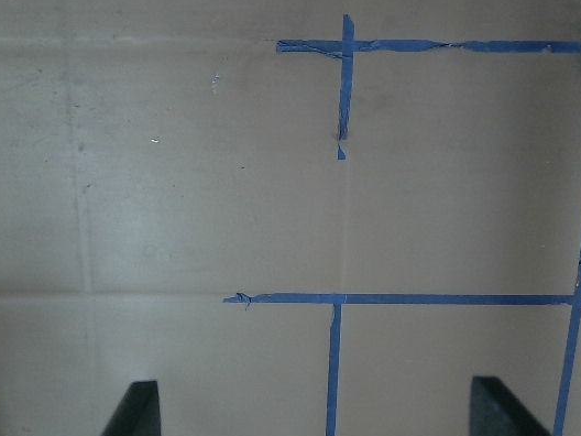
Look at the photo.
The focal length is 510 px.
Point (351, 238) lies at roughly 49.6 cm from the camera.
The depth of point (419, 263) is 50.5 cm.
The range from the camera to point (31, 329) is 51.1 cm.
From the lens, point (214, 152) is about 47.2 cm away.
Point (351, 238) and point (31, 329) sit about 33.4 cm from each other.
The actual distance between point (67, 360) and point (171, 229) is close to 17.9 cm.
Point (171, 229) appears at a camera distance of 48.9 cm.
